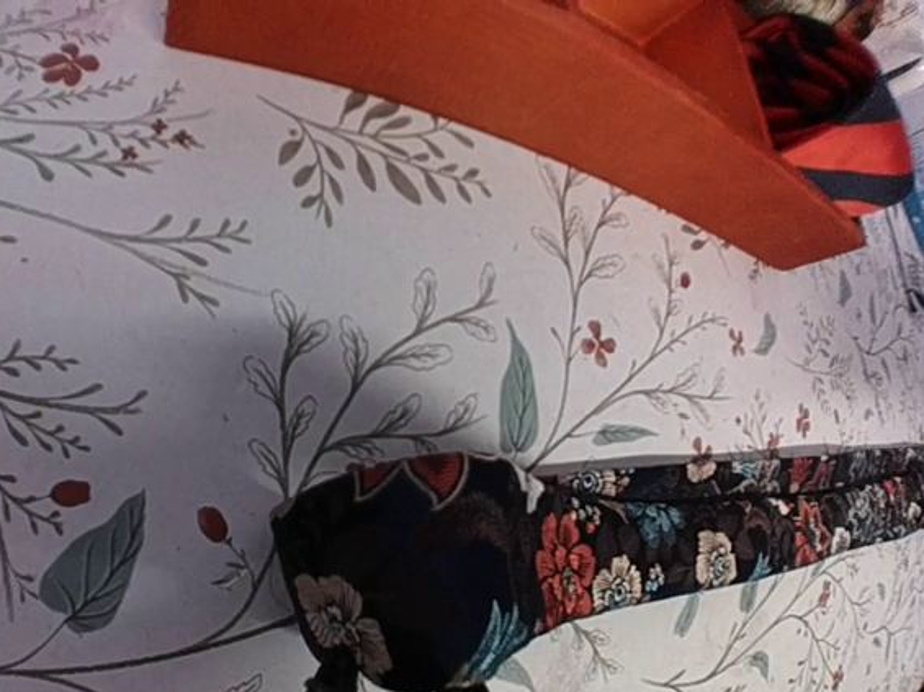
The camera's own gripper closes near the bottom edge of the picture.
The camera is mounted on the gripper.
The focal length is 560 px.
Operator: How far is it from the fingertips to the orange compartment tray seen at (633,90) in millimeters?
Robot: 147
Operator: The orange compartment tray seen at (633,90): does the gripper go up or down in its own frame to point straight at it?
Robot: up
